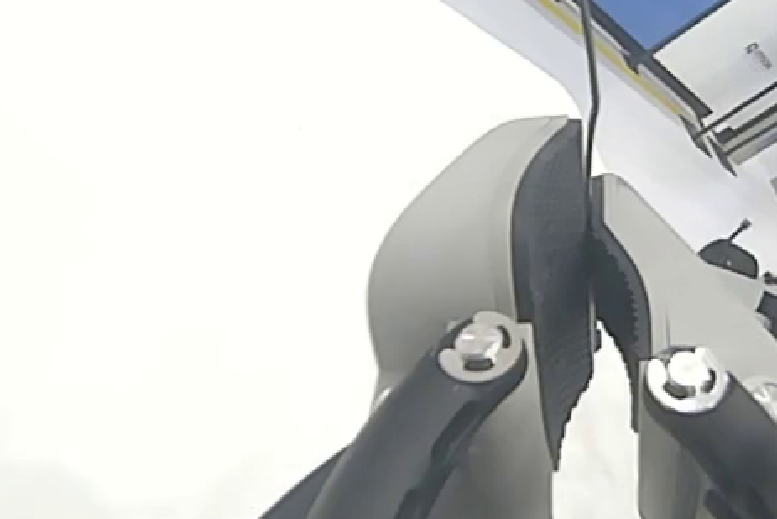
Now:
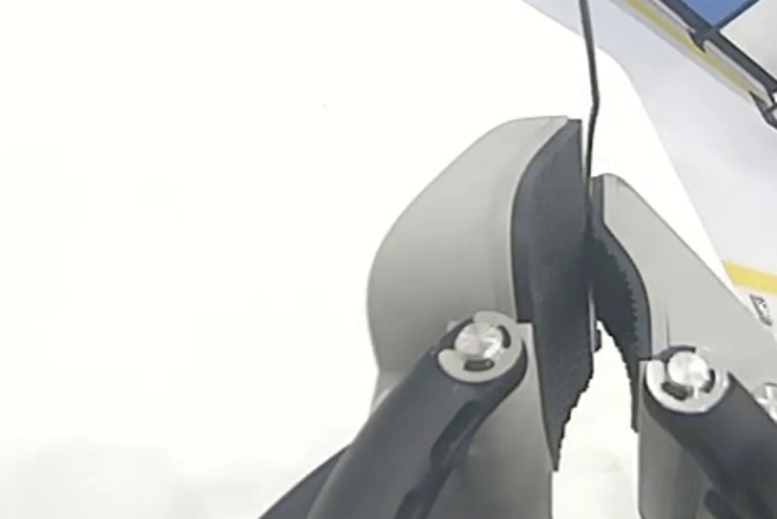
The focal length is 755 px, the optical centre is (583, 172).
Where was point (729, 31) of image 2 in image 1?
[662, 56]
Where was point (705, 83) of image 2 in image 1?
[638, 105]
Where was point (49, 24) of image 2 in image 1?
[41, 33]
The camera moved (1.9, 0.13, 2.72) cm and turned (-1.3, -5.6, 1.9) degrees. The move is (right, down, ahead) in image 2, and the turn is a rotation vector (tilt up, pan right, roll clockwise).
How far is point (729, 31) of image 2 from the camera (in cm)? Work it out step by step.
Same point in image 1: (662, 56)
Lens distortion: small
Corrected for the turn = (662, 56) rotated by (1.3, 5.6, -1.9) degrees = (734, 33)
Parallax in x = 734 − 729 = 5 px, too small to triangulate
Estimated depth ≈ 330.3 cm
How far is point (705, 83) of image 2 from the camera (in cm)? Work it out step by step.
Same point in image 1: (638, 105)
Lens distortion: small
Corrected for the turn = (638, 105) rotated by (1.3, 5.6, -1.9) degrees = (711, 84)
Parallax in x = 711 − 705 = 6 px, too small to triangulate
Estimated depth ≈ 311.5 cm
